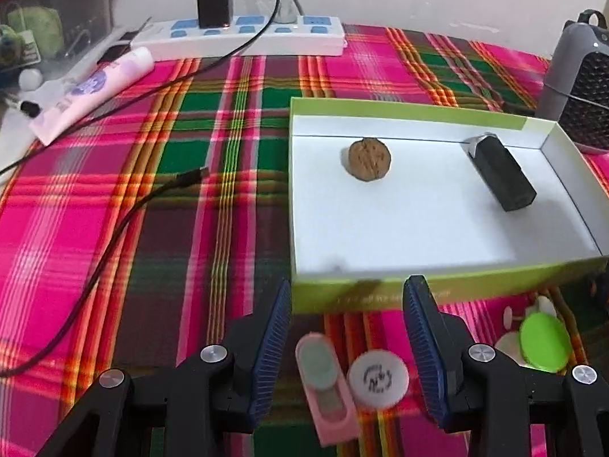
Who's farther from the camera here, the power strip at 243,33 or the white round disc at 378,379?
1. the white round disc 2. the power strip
2
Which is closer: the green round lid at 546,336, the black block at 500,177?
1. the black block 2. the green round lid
2
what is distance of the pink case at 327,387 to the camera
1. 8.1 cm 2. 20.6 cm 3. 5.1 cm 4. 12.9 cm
4
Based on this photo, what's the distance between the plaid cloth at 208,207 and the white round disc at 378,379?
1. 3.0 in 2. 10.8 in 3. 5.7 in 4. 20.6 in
3
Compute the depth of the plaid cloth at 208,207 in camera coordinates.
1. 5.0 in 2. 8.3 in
2
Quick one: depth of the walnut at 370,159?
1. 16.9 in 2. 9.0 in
2
